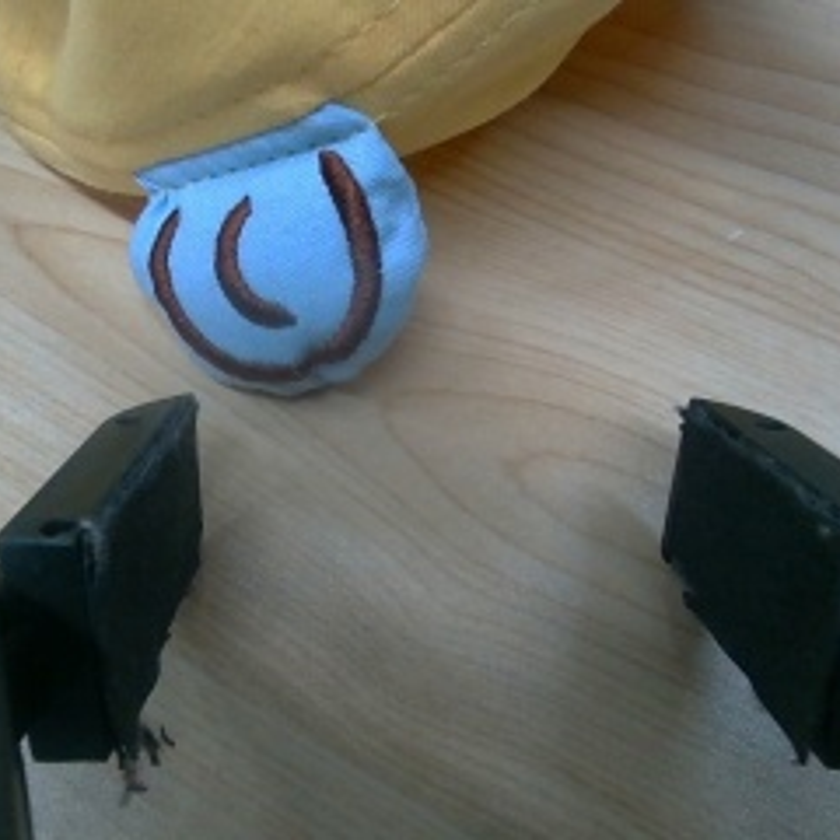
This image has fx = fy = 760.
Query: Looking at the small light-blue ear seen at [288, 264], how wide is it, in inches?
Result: About 1.6 inches.
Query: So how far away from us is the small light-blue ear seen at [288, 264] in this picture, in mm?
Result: About 99 millimetres.
